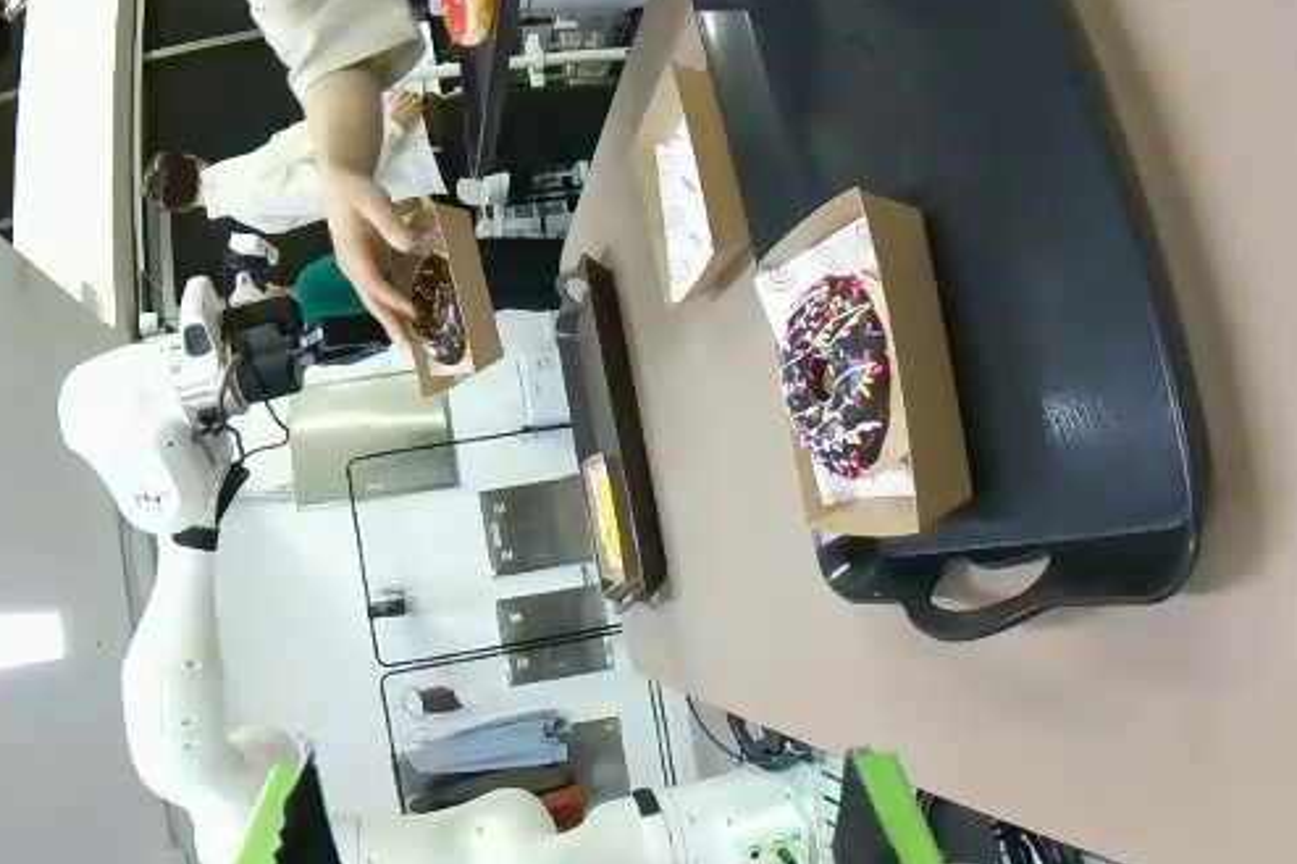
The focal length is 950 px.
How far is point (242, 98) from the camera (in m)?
4.336
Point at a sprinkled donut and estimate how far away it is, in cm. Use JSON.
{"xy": [836, 371], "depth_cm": 40.3}
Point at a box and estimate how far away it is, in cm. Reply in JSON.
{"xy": [917, 479], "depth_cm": 36.2}
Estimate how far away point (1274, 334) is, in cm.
20.9
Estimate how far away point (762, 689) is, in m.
0.713
